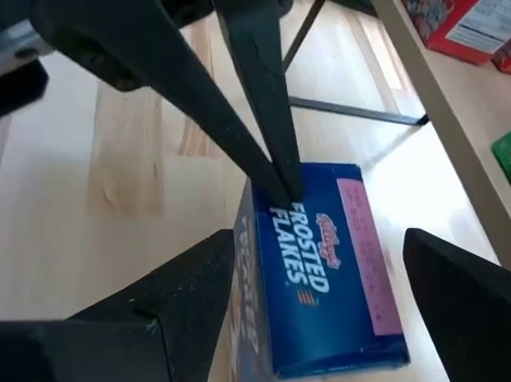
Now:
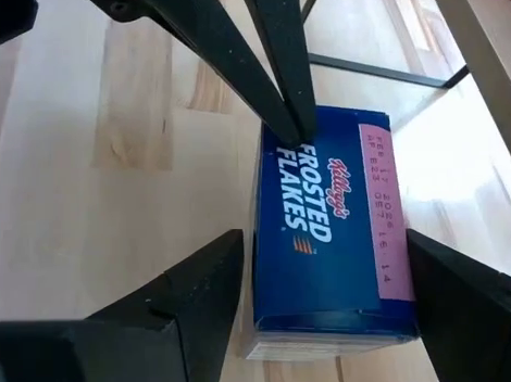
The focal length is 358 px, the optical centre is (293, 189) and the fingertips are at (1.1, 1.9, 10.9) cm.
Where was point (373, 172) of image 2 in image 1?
[354, 222]
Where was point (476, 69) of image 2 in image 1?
[438, 127]
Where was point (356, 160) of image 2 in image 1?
[339, 213]
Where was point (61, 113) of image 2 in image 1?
[55, 159]
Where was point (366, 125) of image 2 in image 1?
[343, 179]
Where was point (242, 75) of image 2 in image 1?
[237, 146]
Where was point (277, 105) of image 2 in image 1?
[267, 174]
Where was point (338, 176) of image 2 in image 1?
[326, 230]
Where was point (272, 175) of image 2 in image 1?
[269, 234]
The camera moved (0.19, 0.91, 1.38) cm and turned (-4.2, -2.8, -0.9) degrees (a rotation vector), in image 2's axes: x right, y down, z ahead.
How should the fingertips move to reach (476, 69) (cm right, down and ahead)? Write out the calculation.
Match in image 1: (438, 127)
Lens distortion: small
Without the rotation = (438, 127) rotated by (4.2, 2.8, 0.9) degrees = (462, 100)
Parallax in y = 100 - 69 = 31 px
Pixels from centre = 100 - 189 = -89 px
Depth = (focal length * move down - pixels from centre * move ahead) / parallax = (358 * 0.91 - (-89) * 1.38) / 31 = (325.78 - (-122.82)) / 31 = 448.6 / 31 = 14.5 cm
Right of the camera = (x - centre x) * depth / focal length = (476 - 293) * 14.5 / 358 = 7.4 cm
Down from the camera = (y - centre y) * depth / focal length = (69 - 189) * 14.5 / 358 = -4.9 cm
Offset = (right, down, depth) - fingertips = (7.4, -4.9, 14.5) - (1.1, 1.9, 10.9) = (6.3, -6.8, 3.6) cm
If I closed now, would that point be between the fingertips? no
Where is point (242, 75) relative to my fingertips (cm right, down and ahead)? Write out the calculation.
Match in image 1: (237, 146)
Lens distortion: small
Without the rotation = (237, 146) rotated by (4.2, 2.8, 0.9) degrees = (255, 119)
Parallax in y = 119 - 75 = 44 px
Pixels from centre = 119 - 189 = -70 px
Depth = (focal length * move down - pixels from centre * move ahead) / parallax = (358 * 0.91 - (-70) * 1.38) / 44 = (325.78 - (-96.6)) / 44 = 422.38 / 44 = 9.6 cm
Right of the camera = (x - centre x) * depth / focal length = (242 - 293) * 9.6 / 358 = -1.4 cm
Down from the camera = (y - centre y) * depth / focal length = (75 - 189) * 9.6 / 358 = -3.1 cm
Offset = (right, down, depth) - fingertips = (-1.4, -3.1, 9.6) - (1.1, 1.9, 10.9) = (-2.5, -5.0, -1.3) cm
If I closed now, would that point be between the fingertips? no
